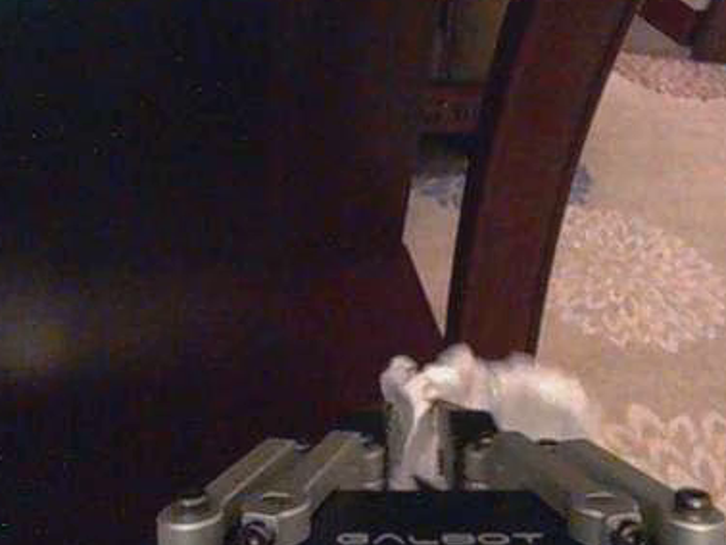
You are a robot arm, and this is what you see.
the point at <671, 35>-the point at <701, 469> closer to camera - the point at <701, 469>
less depth (the point at <696, 425> vs the point at <686, 119>) - the point at <696, 425>
camera depth of the point at <379, 127> - 0.828 m
the point at <273, 352> observed depth - 0.800 m
the point at <569, 77> z distance from camera - 0.448 m
estimated 3D distance, the point at <696, 425> to the point at <701, 469> - 0.066 m
